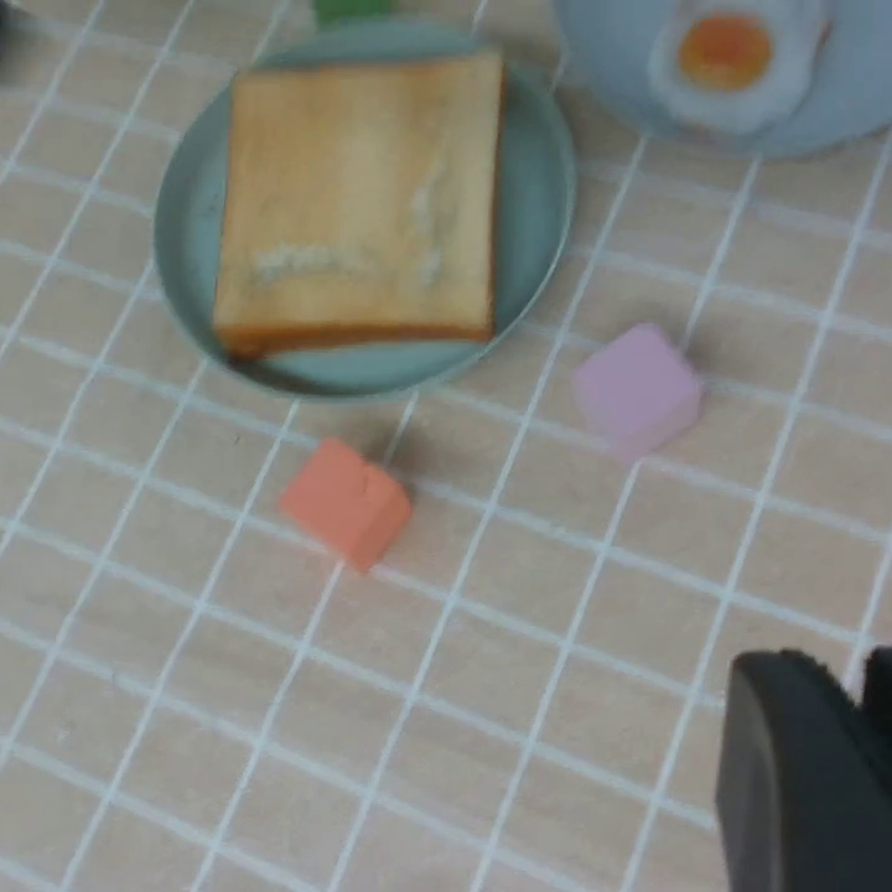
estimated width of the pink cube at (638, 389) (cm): 4.6
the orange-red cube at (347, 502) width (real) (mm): 49
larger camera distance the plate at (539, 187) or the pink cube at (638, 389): plate
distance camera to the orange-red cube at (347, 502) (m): 0.438
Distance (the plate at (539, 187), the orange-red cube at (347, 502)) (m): 0.175
